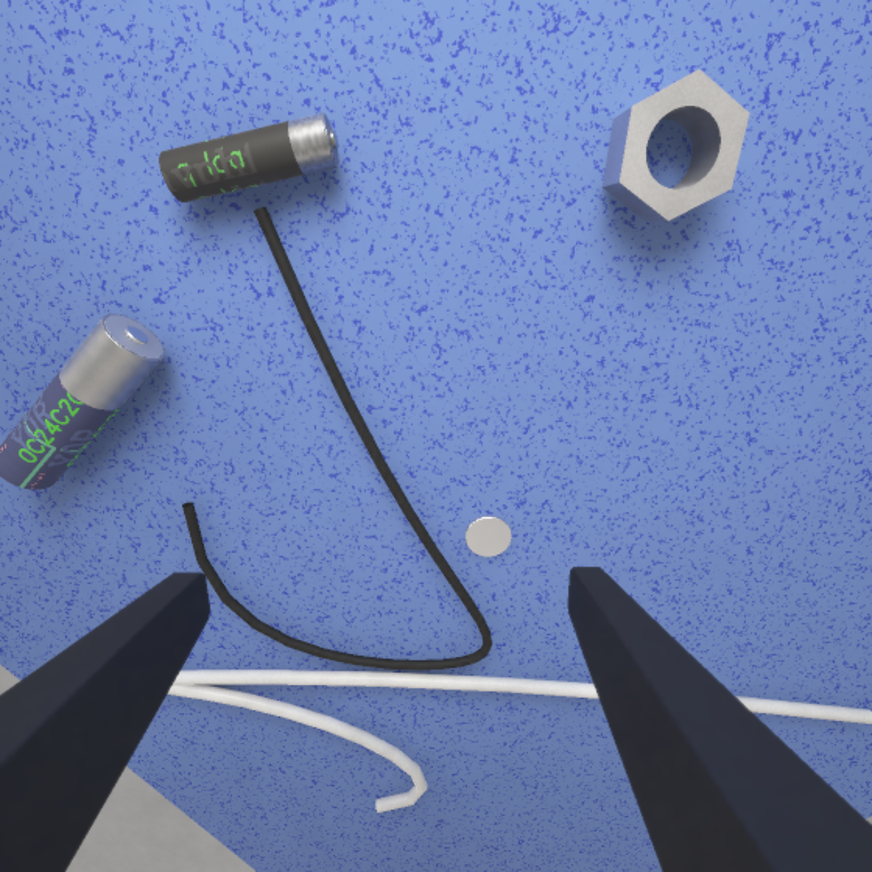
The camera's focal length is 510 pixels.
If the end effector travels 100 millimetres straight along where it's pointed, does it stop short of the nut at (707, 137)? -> Nope
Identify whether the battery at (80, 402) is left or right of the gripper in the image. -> Left, no doubt.
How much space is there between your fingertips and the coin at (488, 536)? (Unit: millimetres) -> I estimate 97 millimetres.
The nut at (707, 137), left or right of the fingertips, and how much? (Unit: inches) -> Roughly 3.5 inches right.
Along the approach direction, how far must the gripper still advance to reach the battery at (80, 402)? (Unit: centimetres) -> Approx. 6.5 centimetres.
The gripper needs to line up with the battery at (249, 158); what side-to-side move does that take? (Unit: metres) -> Looks like 0.042 metres left.
